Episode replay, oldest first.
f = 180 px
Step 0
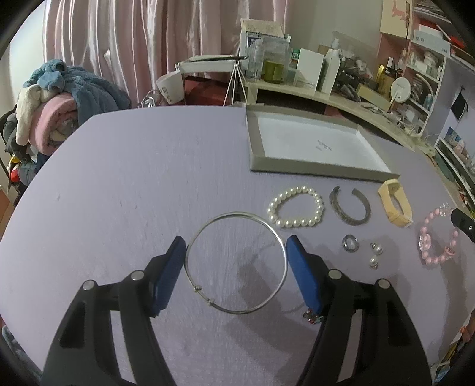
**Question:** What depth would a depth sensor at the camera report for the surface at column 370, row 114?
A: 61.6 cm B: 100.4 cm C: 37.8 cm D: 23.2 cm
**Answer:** A: 61.6 cm

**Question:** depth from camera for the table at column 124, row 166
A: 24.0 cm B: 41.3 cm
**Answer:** A: 24.0 cm

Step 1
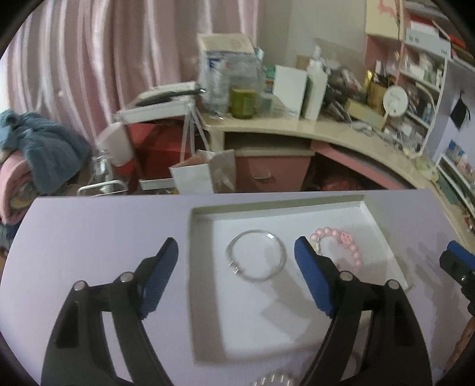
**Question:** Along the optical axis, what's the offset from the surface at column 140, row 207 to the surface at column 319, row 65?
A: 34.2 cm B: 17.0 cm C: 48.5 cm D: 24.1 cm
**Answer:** A: 34.2 cm

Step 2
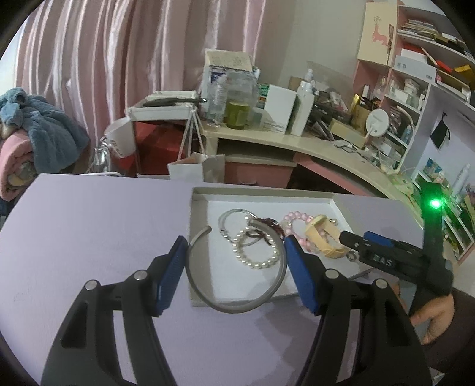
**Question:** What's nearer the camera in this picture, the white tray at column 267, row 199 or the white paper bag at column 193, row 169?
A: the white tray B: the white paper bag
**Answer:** A: the white tray

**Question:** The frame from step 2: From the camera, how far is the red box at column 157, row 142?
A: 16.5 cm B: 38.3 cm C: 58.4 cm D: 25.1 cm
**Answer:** C: 58.4 cm

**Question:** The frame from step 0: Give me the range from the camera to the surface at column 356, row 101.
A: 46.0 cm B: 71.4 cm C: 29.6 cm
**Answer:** B: 71.4 cm

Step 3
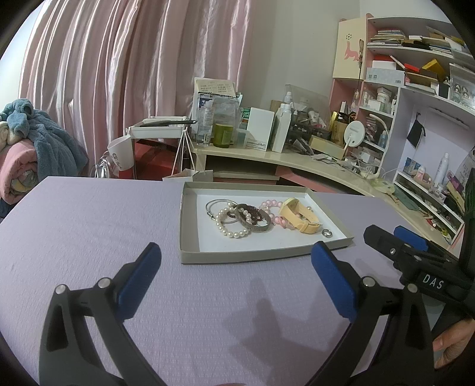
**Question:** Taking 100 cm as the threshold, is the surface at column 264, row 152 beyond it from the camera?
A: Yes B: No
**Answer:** B: No

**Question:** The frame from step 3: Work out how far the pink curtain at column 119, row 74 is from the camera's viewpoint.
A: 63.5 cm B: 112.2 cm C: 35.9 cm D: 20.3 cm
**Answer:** A: 63.5 cm

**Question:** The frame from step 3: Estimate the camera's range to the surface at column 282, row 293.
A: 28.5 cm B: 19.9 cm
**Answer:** B: 19.9 cm

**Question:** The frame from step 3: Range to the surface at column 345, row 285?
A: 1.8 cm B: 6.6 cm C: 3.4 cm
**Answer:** B: 6.6 cm

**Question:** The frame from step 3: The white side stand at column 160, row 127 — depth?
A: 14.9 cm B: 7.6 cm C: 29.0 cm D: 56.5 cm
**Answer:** D: 56.5 cm

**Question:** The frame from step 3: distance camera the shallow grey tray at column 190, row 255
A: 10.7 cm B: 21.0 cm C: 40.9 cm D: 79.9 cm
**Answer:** B: 21.0 cm

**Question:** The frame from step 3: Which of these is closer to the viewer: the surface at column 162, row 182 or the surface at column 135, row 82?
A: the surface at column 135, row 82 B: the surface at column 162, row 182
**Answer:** B: the surface at column 162, row 182

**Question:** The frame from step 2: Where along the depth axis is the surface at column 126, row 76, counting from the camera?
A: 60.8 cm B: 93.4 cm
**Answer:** A: 60.8 cm

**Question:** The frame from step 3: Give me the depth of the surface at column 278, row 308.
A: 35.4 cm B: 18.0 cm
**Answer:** B: 18.0 cm

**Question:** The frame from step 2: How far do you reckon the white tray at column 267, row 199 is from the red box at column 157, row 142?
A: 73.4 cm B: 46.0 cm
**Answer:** B: 46.0 cm

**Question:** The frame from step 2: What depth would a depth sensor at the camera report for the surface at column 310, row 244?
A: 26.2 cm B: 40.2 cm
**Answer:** A: 26.2 cm

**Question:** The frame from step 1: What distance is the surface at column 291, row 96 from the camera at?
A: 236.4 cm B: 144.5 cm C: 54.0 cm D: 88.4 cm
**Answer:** C: 54.0 cm

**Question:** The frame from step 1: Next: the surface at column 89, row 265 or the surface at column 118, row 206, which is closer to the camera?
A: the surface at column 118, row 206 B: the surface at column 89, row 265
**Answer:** B: the surface at column 89, row 265

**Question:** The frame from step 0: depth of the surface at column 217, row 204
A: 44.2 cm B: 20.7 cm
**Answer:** B: 20.7 cm

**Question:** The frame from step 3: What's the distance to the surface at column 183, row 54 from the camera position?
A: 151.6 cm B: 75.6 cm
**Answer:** B: 75.6 cm

